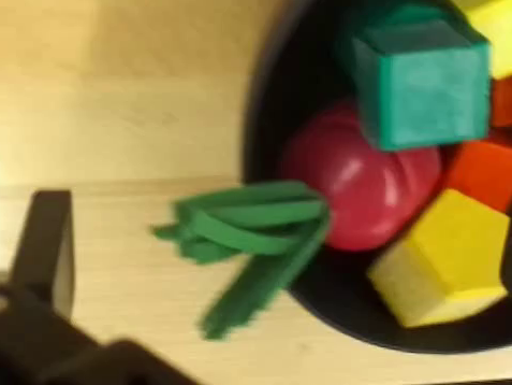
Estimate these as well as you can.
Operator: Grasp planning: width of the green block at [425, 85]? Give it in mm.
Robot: around 39 millimeters
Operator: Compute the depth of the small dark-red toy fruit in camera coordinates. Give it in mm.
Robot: around 268 millimeters
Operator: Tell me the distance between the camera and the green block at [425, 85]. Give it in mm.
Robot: around 240 millimeters
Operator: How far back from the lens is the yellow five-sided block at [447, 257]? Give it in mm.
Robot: around 273 millimeters
